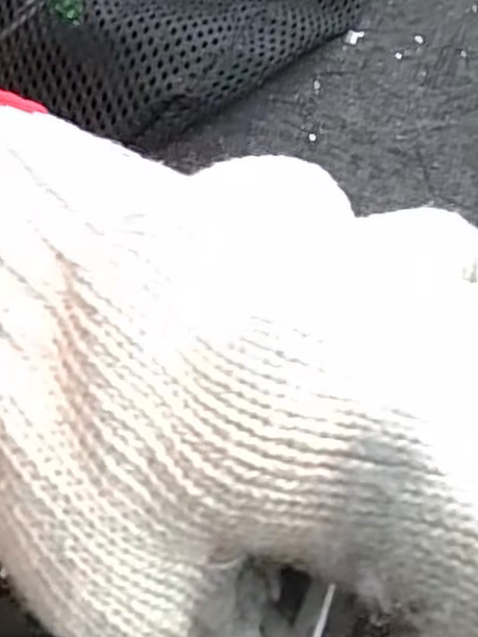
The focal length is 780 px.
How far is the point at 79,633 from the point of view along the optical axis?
0.121 metres

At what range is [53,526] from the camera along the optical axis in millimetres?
116

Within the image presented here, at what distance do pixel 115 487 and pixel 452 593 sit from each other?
4.7cm

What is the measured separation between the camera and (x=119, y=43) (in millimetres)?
246

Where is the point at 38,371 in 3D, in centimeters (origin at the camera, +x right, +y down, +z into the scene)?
(-2.8, 0.7, 11.6)

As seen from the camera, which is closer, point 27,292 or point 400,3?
point 27,292

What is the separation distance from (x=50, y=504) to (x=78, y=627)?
20 mm

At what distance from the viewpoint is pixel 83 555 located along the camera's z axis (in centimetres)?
11.6

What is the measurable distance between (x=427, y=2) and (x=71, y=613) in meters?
0.267

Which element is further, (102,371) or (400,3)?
(400,3)

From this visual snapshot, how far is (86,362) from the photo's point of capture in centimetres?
11.0

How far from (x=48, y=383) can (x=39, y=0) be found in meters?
0.178

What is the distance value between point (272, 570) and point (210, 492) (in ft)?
0.081

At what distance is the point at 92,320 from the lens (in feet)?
0.359

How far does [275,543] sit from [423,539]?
0.071ft

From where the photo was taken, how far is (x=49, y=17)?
0.250 meters

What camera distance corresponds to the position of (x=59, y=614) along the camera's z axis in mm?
121

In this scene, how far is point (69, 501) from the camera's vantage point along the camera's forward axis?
0.114 meters

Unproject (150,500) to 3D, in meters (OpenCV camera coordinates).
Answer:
(-0.012, 0.025, 0.112)

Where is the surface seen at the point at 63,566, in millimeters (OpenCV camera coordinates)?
(-25, 35, 118)
